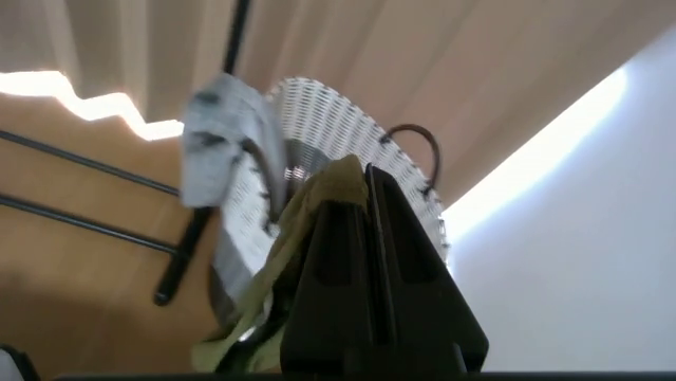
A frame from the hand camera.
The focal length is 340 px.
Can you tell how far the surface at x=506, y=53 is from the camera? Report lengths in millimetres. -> 824 millimetres
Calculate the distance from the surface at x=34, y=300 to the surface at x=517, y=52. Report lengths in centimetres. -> 113.8 centimetres
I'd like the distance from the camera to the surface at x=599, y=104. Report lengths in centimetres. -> 76.4 centimetres
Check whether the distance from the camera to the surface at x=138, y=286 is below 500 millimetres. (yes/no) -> no
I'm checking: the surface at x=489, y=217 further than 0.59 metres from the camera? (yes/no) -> yes
